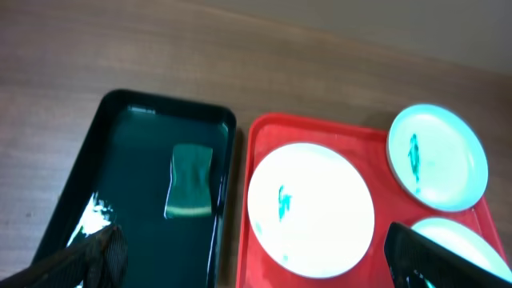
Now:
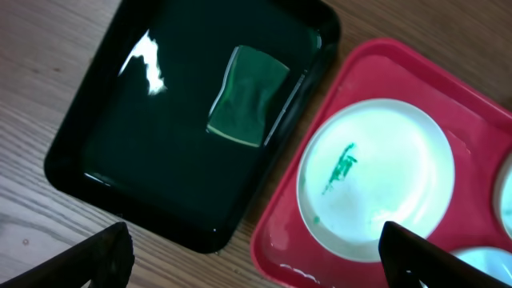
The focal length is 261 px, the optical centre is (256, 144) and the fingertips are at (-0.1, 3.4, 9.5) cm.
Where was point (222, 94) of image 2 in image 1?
[171, 184]
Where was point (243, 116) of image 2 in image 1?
[191, 190]
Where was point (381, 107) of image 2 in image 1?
[286, 151]
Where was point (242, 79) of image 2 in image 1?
[182, 165]
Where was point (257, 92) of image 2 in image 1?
[196, 172]
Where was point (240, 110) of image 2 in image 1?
[187, 186]
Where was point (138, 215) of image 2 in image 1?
out of view
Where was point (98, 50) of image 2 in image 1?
[67, 183]
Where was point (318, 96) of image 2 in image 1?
[241, 163]
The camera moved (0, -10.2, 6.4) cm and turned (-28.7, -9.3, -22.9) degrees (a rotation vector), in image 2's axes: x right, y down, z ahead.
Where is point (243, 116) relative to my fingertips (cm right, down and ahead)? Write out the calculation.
Match in image 1: (191, 190)
Lens distortion: small
With the camera's turn undone = (191, 190) rotated by (28.7, 9.3, 22.9) degrees = (246, 37)
Disparity in y = 37 − 116 = -79 px
Pixels from centre = 37 − 144 = -107 px
Depth = (focal length × move down − pixels from centre × move ahead) ÷ disparity = (261 × (-10.2) − (-107) × 6.4) ÷ (-79) = (-2662.2 − (-684.8)) ÷ (-79) = -1977.4 ÷ (-79) = 25.0 cm
Right of the camera = (x − centre x) × depth ÷ focal length = (243 − 256) × 25.0 ÷ 261 = -1.2 cm
Down from the camera = (y − centre y) × depth ÷ focal length = (116 − 144) × 25.0 ÷ 261 = -2.7 cm
From the fingertips = (right, down, depth) − fingertips = (-1.2, -2.7, 25.0) − (-0.1, 3.4, 9.5) = (-1.1, -6.1, 15.5) cm
Between the fingers? no
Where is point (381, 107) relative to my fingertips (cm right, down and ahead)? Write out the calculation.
Match in image 1: (286, 151)
Lens distortion: small
With the camera's turn undone = (286, 151) rotated by (28.7, 9.3, 22.9) degrees = (358, 35)
Disparity in y = 35 − 107 = -72 px
Pixels from centre = 35 − 144 = -109 px
Depth = (focal length × move down − pixels from centre × move ahead) ÷ disparity = (261 × (-10.2) − (-109) × 6.4) ÷ (-72) = (-2662.2 − (-697.6)) ÷ (-72) = -1964.6 ÷ (-72) = 27.3 cm
Right of the camera = (x − centre x) × depth ÷ focal length = (381 − 256) × 27.3 ÷ 261 = 13.1 cm
Down from the camera = (y − centre y) × depth ÷ focal length = (107 − 144) × 27.3 ÷ 261 = -3.9 cm
From the fingertips = (right, down, depth) − fingertips = (13.1, -3.9, 27.3) − (-0.1, 3.4, 9.5) = (13.2, -7.3, 17.8) cm
Between the fingers? no
